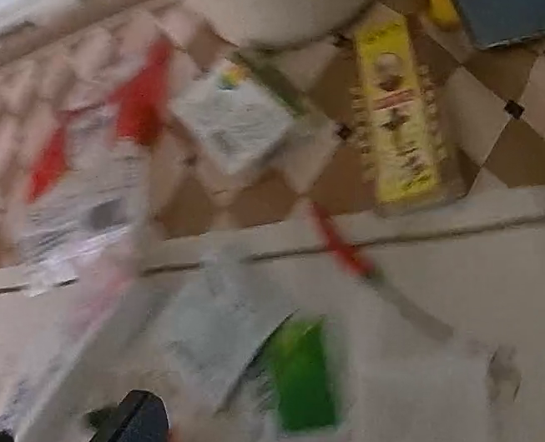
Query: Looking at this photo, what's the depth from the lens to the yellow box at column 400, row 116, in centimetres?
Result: 31.2
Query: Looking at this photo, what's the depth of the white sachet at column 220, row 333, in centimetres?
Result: 32.8
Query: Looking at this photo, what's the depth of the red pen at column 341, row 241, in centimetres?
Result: 32.0
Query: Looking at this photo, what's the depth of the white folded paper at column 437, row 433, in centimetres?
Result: 25.1
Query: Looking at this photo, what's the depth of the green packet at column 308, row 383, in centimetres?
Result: 29.6
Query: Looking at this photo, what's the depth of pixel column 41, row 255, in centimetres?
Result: 41.9
